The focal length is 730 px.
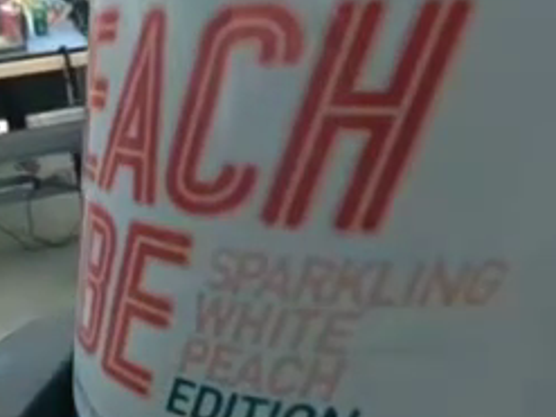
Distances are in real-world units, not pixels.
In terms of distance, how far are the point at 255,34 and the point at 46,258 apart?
3029 mm

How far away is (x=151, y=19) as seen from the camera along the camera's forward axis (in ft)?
0.188

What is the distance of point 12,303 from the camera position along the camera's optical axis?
2.626 metres

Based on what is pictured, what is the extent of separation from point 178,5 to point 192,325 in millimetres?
26

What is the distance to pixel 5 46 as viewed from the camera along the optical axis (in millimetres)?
2813

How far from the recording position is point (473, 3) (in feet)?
0.165

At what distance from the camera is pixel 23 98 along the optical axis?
10.050 ft

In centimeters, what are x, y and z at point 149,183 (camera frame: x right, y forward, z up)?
(-1.1, 6.0, 0.2)

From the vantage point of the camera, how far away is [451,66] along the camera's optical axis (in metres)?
0.051

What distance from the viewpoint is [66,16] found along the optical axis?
3135mm

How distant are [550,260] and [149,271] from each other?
1.25 inches

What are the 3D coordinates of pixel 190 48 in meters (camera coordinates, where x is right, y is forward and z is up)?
(-0.007, 0.056, 0.012)

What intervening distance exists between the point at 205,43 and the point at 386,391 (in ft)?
0.099

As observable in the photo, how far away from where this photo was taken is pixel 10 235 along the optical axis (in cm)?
313.3

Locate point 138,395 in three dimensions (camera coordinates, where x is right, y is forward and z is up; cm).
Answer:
(-1.2, 6.4, -1.6)

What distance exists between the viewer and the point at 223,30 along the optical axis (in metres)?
0.054
